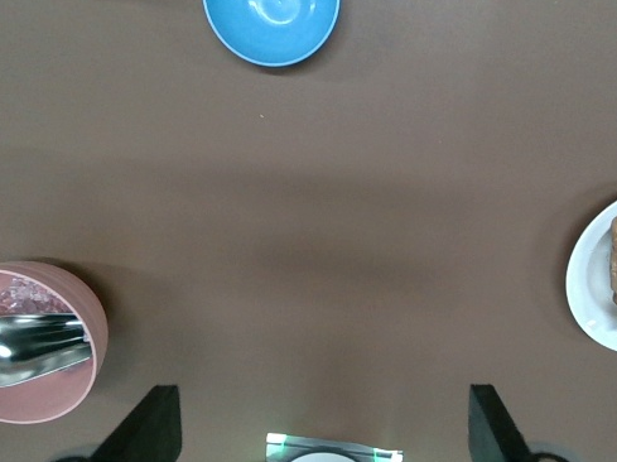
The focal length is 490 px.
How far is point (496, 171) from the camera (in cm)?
58.0
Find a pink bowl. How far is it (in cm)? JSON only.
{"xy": [43, 399], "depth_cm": 59.1}
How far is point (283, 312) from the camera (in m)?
0.634
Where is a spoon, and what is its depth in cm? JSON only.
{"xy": [4, 350], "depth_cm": 57.5}
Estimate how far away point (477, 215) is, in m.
0.595
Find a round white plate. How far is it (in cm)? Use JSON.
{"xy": [593, 306], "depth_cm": 61.5}
